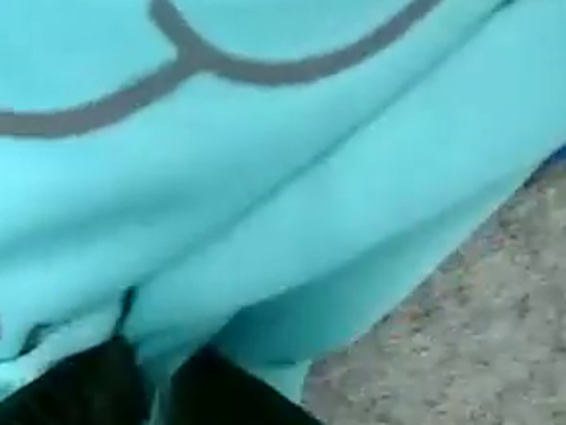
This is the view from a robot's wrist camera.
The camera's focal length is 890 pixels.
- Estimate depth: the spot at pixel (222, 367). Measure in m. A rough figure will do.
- ~0.12 m
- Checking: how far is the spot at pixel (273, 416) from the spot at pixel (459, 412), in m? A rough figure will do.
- ~0.03 m
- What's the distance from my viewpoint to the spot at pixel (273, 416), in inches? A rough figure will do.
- ~4 in
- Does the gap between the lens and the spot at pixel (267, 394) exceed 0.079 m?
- yes
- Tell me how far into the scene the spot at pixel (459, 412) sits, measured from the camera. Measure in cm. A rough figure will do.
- ~13 cm
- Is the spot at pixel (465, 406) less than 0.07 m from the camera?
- no
